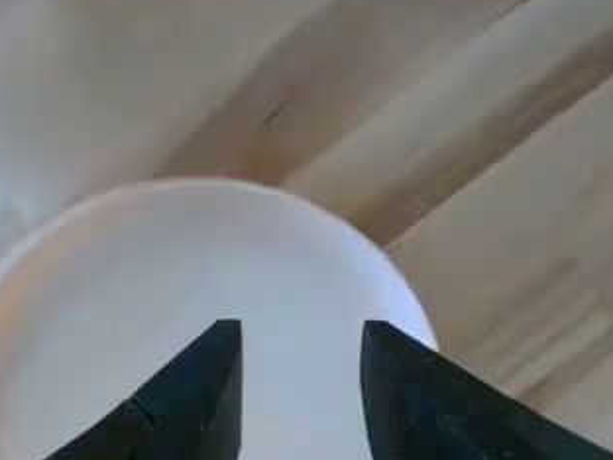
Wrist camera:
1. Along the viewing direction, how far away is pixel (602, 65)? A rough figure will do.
0.26 metres.
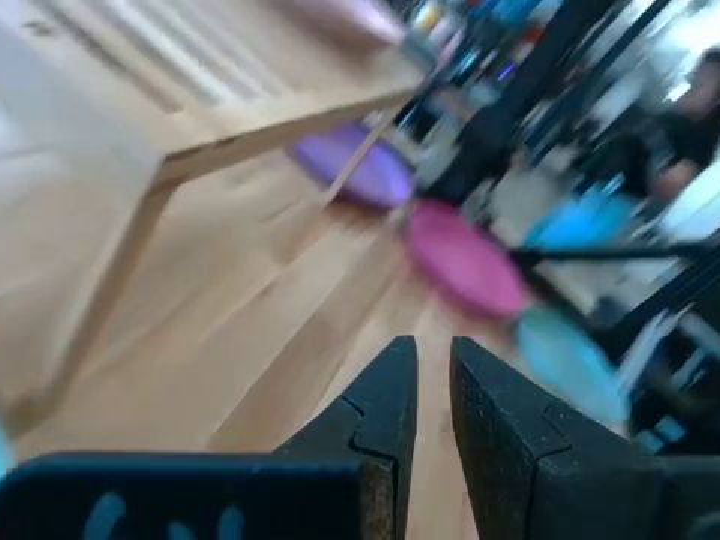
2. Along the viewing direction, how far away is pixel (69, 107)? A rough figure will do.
0.15 metres.
